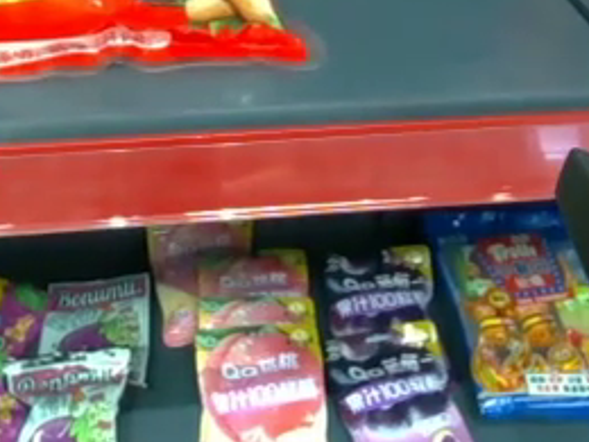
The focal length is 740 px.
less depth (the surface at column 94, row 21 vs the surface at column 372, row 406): The surface at column 94, row 21
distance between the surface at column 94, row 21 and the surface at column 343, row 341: 46.0 cm
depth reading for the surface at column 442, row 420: 66.9 cm
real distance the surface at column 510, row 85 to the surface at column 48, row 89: 21.1 cm
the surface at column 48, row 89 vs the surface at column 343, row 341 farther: The surface at column 343, row 341
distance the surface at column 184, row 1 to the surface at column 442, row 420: 46.9 cm
